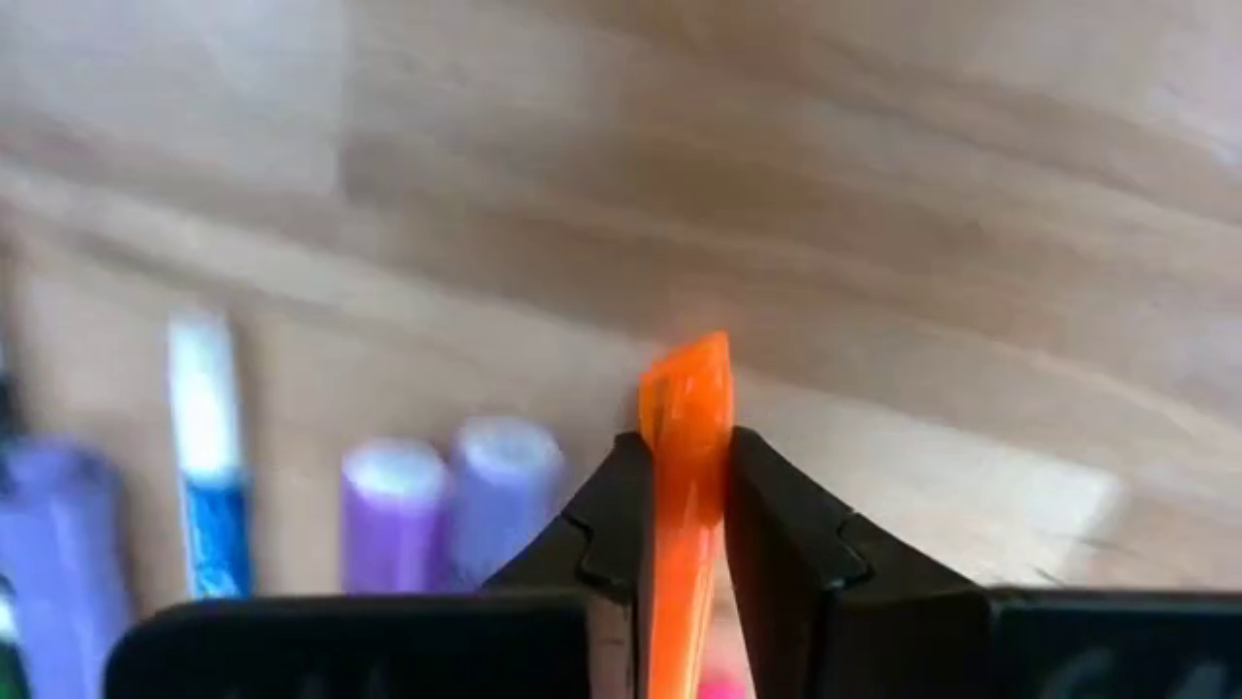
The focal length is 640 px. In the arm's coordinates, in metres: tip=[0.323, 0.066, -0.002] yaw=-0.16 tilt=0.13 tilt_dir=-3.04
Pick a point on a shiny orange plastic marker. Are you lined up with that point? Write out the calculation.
Shiny orange plastic marker: pixel (687, 379)
Where the gripper would land: (686, 460)
Gap right in the image ~ 0.000 m
Gap up in the image ~ 0.015 m
Image right, in the arm's axes = (cos(yaw), sin(yaw)) = (cos(-0.16), sin(-0.16)) = (0.987, -0.159)
Image up, in the arm's axes = (-sin(yaw), cos(yaw)) = (0.159, 0.987)
Move = gap right * image right + gap up * image up = 0.000 * (0.987, -0.159) + 0.015 * (0.159, 0.987) = (0.002, 0.015) m
New position = tip + move = (0.323, 0.066) + (0.002, 0.015) = (0.325, 0.081) m
Length of the move = sqrt(0.002**2 + 0.015**2) = 0.015 m
Lined up (within 0.02 m)? 0.015 < 0.02, so yes
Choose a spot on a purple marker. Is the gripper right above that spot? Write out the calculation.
Purple marker: pixel (394, 474)
Where the gripper would land: (686, 460)
Gap right in the image ~ -0.050 m
Gap up in the image ~ -0.002 m
Image right, in the arm's axes = (cos(yaw), sin(yaw)) = (cos(-0.16), sin(-0.16)) = (0.987, -0.159)
Image up, in the arm's axes = (-sin(yaw), cos(yaw)) = (0.159, 0.987)
Move = gap right * image right + gap up * image up = -0.050 * (0.987, -0.159) + (-0.002) * (0.159, 0.987) = (-0.050, 0.006) m
New position = tip + move = (0.323, 0.066) + (-0.050, 0.006) = (0.273, 0.072) m
Length of the move = sqrt((-0.050)**2 + 0.006**2) = 0.050 m
Lined up (within 0.02 m)? 0.050 >= 0.02, so no
